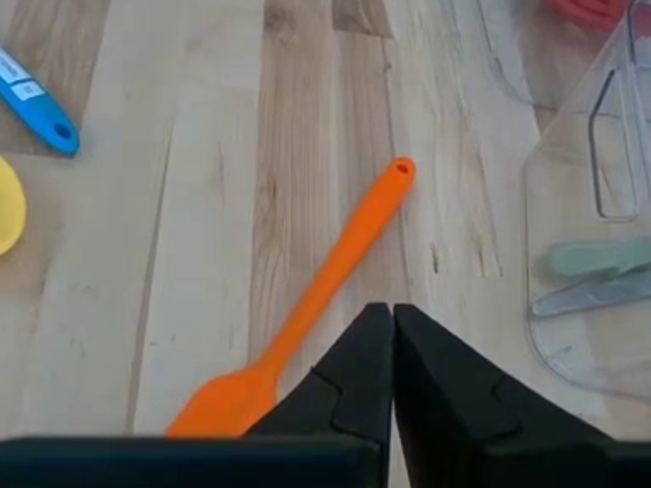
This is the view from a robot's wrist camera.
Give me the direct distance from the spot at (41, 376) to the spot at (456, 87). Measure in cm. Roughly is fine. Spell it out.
Twenty-eight centimetres.
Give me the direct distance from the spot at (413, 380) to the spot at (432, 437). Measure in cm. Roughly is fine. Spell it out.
One centimetre.
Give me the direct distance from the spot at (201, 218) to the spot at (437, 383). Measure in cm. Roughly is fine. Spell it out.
Twenty-one centimetres.
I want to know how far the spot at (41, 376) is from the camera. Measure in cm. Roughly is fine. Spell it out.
Twenty-two centimetres.
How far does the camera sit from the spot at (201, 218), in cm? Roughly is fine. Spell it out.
Twenty-seven centimetres.
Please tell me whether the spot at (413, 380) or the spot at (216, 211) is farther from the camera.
The spot at (216, 211).
